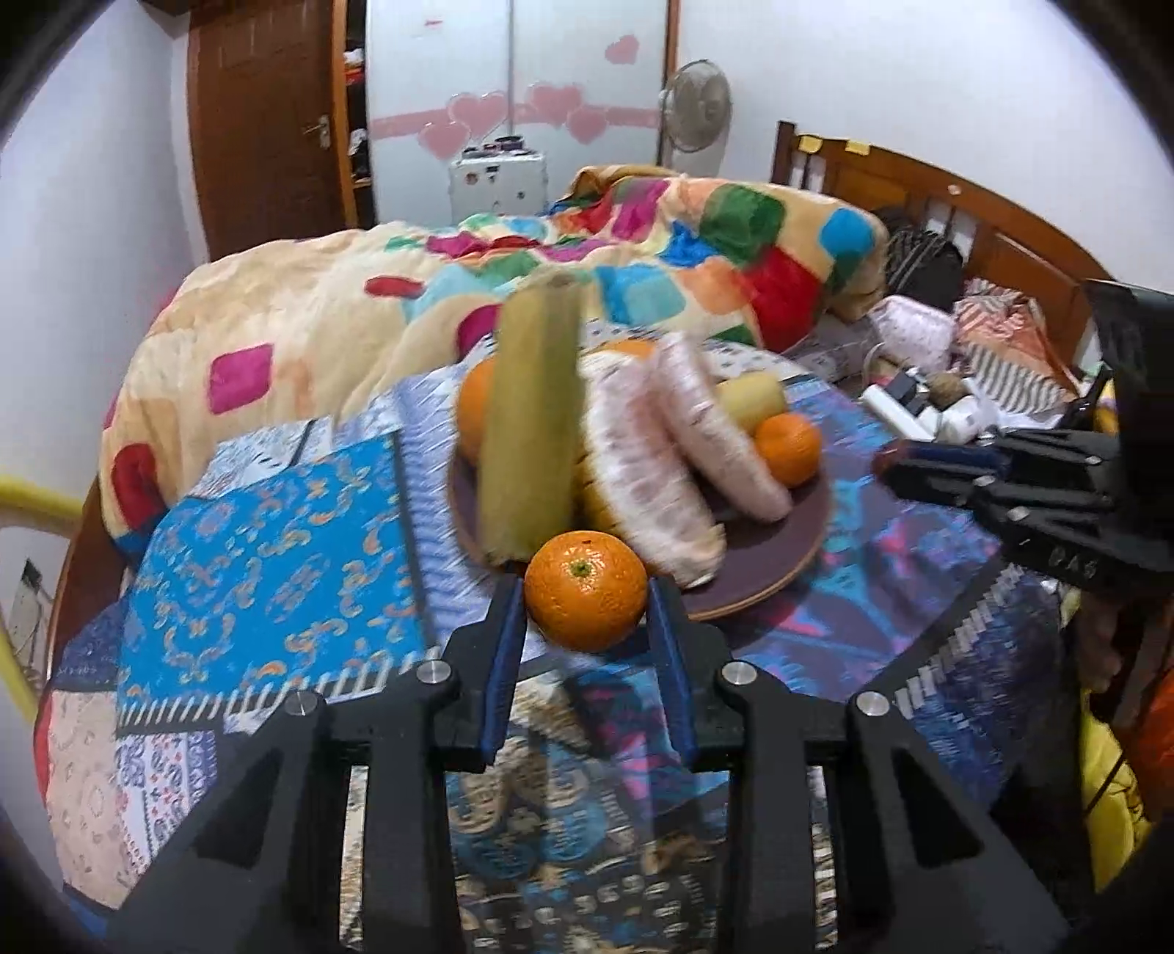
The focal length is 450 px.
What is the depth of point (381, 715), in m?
0.06
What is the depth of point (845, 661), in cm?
15.6
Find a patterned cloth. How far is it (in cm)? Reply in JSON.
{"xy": [279, 332], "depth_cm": 42.9}
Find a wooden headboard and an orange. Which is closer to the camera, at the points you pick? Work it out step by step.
Wooden headboard: at (890, 180), depth ≈ 93.4 cm
Orange: at (585, 581), depth ≈ 11.0 cm
Depths: 11.0 < 93.4
Closer to the camera: orange
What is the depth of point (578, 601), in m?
0.11
